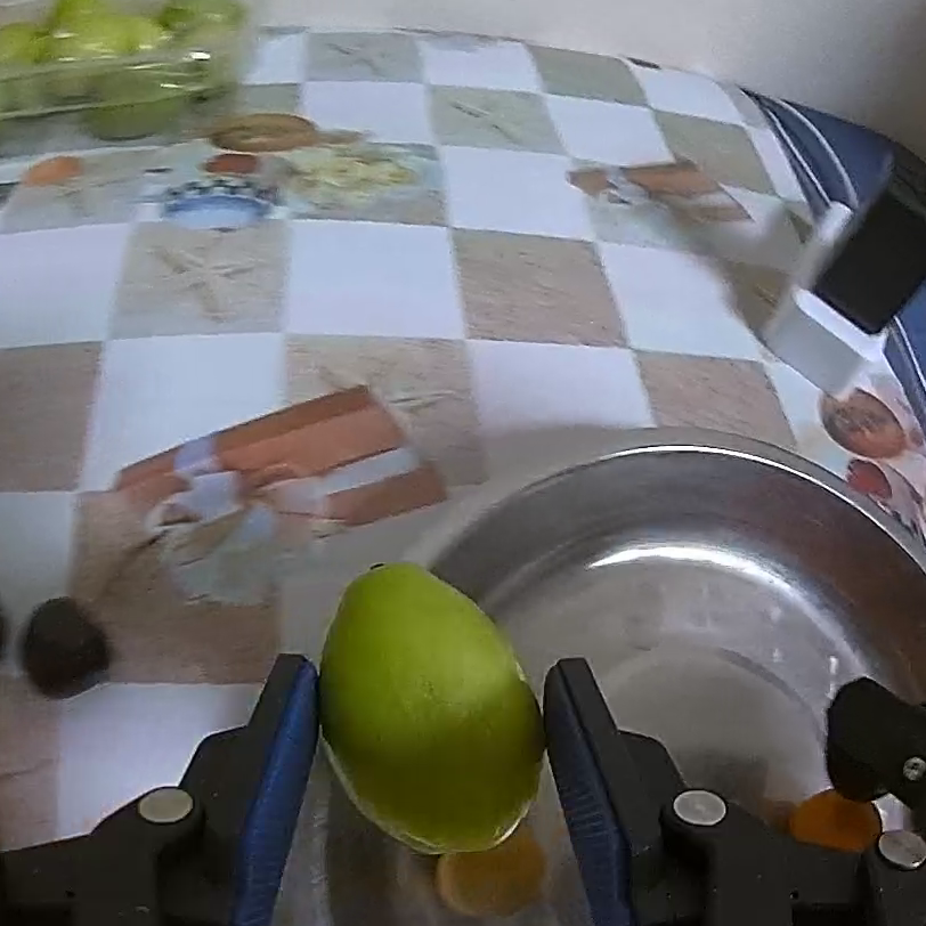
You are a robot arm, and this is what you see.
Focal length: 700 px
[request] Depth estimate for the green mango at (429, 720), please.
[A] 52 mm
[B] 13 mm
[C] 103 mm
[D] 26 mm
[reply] C
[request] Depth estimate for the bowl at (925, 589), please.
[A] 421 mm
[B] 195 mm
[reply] B
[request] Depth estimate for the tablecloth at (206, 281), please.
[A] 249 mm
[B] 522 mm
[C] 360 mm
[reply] A
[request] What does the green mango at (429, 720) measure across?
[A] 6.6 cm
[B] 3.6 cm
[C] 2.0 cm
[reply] B
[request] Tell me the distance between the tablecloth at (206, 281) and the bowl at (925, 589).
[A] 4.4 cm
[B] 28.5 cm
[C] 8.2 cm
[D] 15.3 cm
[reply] B
